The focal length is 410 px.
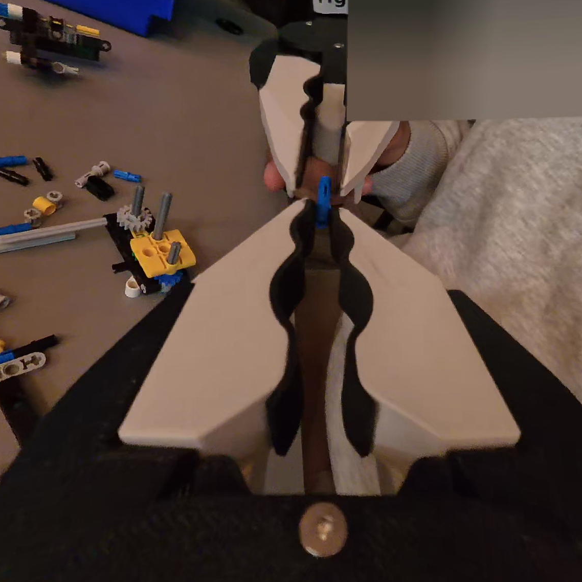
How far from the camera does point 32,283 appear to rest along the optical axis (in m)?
0.215

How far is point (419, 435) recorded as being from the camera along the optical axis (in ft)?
0.218

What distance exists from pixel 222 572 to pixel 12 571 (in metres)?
0.026

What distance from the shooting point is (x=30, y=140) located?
264mm

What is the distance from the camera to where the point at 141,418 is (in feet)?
0.237

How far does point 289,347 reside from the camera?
3.22 inches

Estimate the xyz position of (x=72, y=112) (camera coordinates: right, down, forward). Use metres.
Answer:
(-0.150, -0.126, 0.292)

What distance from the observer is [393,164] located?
0.289 m

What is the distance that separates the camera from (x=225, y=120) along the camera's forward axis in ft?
1.168

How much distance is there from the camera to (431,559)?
0.050 m

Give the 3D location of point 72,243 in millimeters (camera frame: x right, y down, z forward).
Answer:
(-116, -27, 234)

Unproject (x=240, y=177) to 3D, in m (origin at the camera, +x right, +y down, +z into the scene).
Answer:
(-0.038, -0.090, 0.319)

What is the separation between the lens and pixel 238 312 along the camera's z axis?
9.0 centimetres
